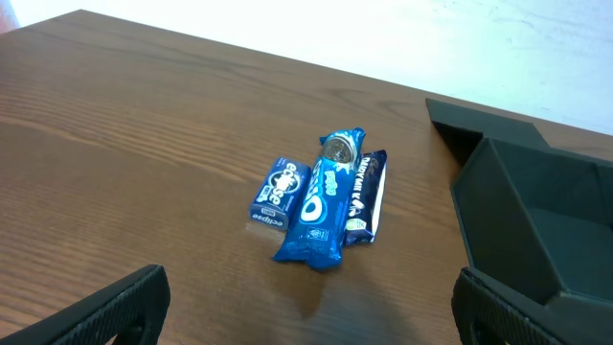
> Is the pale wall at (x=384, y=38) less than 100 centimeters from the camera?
Yes
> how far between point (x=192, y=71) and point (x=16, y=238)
~33.3 centimeters
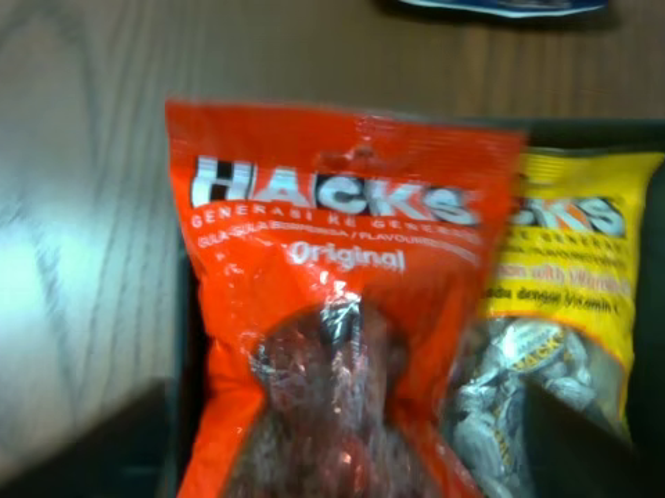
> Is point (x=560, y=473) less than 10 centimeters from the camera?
Yes
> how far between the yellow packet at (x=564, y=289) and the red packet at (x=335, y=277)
~9.0 centimeters
